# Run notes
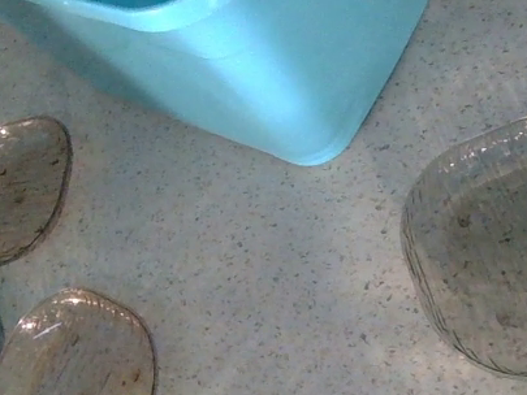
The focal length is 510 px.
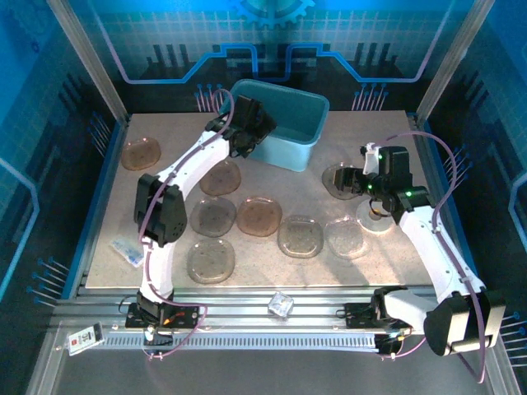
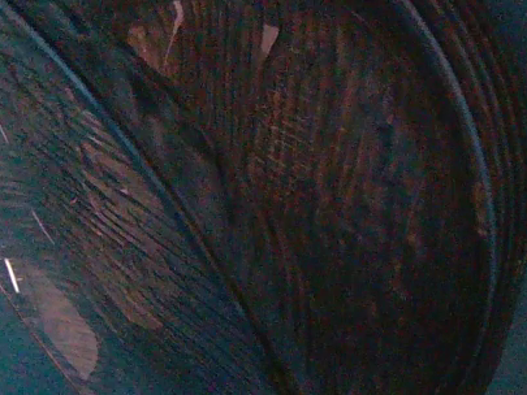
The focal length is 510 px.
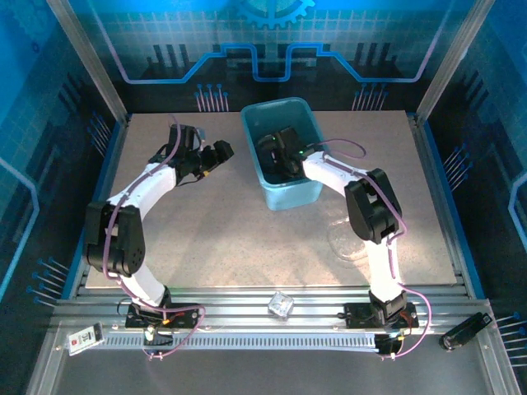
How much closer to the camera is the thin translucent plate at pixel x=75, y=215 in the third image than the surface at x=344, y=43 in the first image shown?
5in
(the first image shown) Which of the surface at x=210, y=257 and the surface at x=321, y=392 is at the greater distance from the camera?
the surface at x=210, y=257
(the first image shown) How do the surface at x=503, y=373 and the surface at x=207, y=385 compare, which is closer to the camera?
the surface at x=503, y=373
